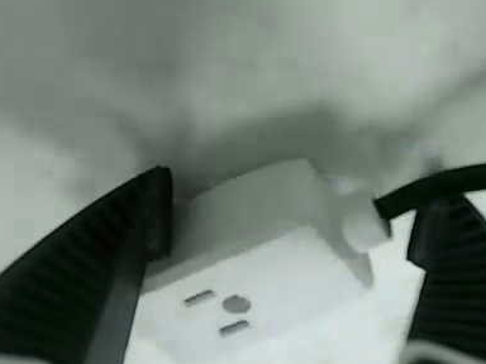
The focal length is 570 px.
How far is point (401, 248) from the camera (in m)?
0.137
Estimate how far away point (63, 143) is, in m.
0.130
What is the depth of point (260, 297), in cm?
12.6
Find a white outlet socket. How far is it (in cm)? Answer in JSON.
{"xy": [260, 257], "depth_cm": 11.7}
